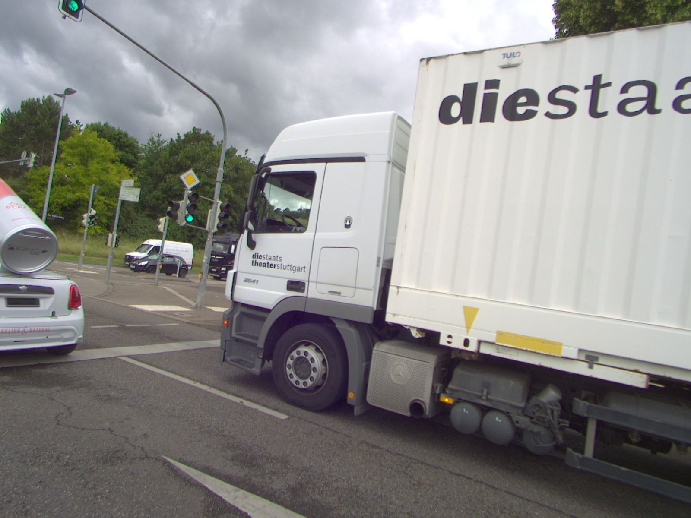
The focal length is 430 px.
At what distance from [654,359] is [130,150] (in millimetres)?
70086

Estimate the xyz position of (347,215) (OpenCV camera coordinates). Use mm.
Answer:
(15, -449, 4629)

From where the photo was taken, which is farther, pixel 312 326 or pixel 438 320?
pixel 312 326

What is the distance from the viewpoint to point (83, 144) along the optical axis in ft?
153

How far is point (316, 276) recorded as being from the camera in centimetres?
473

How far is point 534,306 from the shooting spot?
3.69m

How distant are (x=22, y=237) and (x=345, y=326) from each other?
3.59 metres

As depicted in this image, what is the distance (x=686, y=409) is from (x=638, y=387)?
0.44 metres

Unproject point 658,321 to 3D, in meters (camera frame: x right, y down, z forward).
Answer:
(2.32, 0.45, 3.30)

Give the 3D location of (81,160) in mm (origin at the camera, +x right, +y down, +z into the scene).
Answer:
(-30074, -10845, 47128)

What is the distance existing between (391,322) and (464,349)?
75 cm

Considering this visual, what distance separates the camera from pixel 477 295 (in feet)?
12.8

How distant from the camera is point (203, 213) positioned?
54.2m

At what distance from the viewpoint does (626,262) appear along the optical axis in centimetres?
342

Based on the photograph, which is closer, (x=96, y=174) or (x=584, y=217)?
(x=584, y=217)

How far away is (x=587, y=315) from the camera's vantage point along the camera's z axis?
3.52 meters

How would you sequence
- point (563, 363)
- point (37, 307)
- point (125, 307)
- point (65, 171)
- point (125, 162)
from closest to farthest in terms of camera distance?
point (563, 363) < point (37, 307) < point (125, 307) < point (65, 171) < point (125, 162)

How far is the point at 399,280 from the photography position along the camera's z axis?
4338mm

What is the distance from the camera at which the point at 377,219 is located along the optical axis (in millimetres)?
4443

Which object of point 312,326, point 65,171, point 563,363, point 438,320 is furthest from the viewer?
point 65,171

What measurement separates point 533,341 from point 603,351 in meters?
0.49

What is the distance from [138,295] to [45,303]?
32.5ft

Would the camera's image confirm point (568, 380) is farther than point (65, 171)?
No
